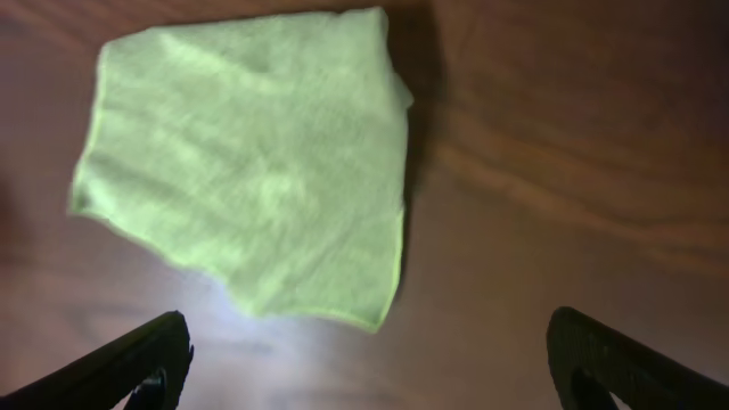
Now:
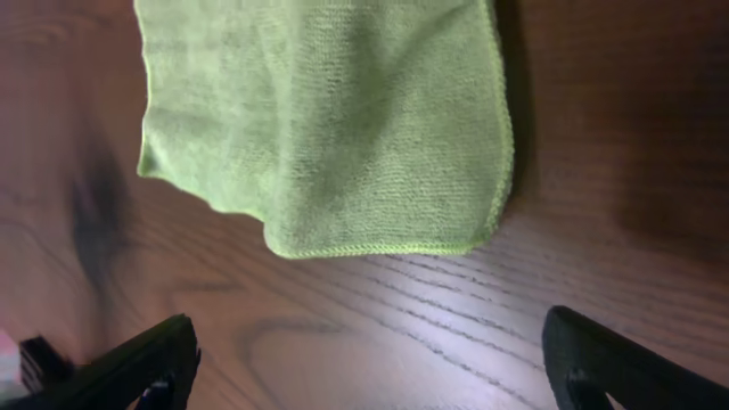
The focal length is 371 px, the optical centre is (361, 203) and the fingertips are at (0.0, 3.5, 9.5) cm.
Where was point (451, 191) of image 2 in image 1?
[363, 289]
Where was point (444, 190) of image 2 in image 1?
[359, 288]
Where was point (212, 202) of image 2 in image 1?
[171, 254]
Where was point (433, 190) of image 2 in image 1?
[352, 287]
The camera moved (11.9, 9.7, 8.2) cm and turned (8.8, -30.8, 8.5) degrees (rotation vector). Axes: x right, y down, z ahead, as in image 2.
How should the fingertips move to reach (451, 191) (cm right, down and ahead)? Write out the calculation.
In image 1: (363, 289)
Lens distortion: small
Corrected for the turn = (363, 289) rotated by (-8.8, 30.8, -8.5) degrees = (614, 356)
Shift in y = 356 - 191 = 165 px
Pixels from centre = 356 - 203 = 153 px
Depth = (focal length * move down - pixels from centre * move ahead) / shift = (371 * 9.7 - 153 * 8.2) / 165 = (3598.7 - 1254.6) / 165 = 2344.1 / 165 = 14.2 cm
Right of the camera = (x - centre x) * depth / focal length = (451 - 361) * 14.2 / 371 = 3.4 cm
Down from the camera = (y - centre y) * depth / focal length = (191 - 203) * 14.2 / 371 = -0.5 cm
From the fingertips = (right, down, depth) - fingertips = (3.4, -0.5, 14.2) - (0.0, 3.5, 9.5) = (3.4, -4.0, 4.7) cm
Is that point where the fingertips would close? no
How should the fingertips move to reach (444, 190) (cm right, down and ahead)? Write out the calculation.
In image 1: (359, 288)
Lens distortion: small
Corrected for the turn = (359, 288) rotated by (-8.8, 30.8, -8.5) degrees = (608, 355)
Shift in y = 355 - 190 = 165 px
Pixels from centre = 355 - 203 = 152 px
Depth = (focal length * move down - pixels from centre * move ahead) / shift = (371 * 9.7 - 152 * 8.2) / 165 = (3598.7 - 1246.4) / 165 = 2352.3 / 165 = 14.3 cm
Right of the camera = (x - centre x) * depth / focal length = (444 - 361) * 14.3 / 371 = 3.2 cm
Down from the camera = (y - centre y) * depth / focal length = (190 - 203) * 14.3 / 371 = -0.5 cm
From the fingertips = (right, down, depth) - fingertips = (3.2, -0.5, 14.3) - (0.0, 3.5, 9.5) = (3.2, -4.0, 4.8) cm
Is that point where the fingertips would close? no
